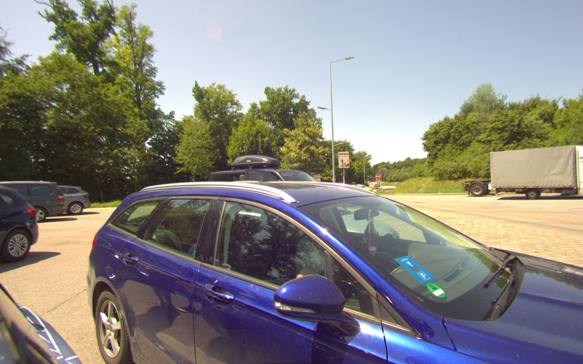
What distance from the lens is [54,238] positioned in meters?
8.76

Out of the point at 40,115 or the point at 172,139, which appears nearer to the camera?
the point at 40,115

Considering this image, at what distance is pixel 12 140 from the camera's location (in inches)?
831

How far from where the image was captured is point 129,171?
2846 cm

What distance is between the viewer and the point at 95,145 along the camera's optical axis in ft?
90.4

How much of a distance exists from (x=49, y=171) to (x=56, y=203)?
14734mm

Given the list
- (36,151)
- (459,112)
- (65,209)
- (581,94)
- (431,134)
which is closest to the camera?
(65,209)

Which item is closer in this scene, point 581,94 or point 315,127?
point 315,127

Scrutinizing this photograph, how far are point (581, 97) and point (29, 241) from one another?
50.3 m

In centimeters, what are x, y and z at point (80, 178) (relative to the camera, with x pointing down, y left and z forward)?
(-24, 1874, 2750)

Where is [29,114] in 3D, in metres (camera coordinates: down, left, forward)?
(-4.87, 19.29, 22.72)

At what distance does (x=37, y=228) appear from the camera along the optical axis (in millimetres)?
6468

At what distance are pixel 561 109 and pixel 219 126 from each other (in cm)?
4532

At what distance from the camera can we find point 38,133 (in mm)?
22646

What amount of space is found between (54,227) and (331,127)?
2132cm

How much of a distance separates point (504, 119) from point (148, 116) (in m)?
42.2

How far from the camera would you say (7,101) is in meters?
21.9

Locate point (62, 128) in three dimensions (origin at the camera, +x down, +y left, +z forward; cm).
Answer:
(-391, 1729, 2335)

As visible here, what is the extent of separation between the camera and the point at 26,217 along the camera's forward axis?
6.23 m

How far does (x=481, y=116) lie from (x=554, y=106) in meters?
8.08

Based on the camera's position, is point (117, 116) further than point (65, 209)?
Yes

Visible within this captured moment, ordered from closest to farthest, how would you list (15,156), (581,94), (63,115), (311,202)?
(311,202) < (15,156) < (63,115) < (581,94)

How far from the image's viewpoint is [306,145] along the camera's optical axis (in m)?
24.4
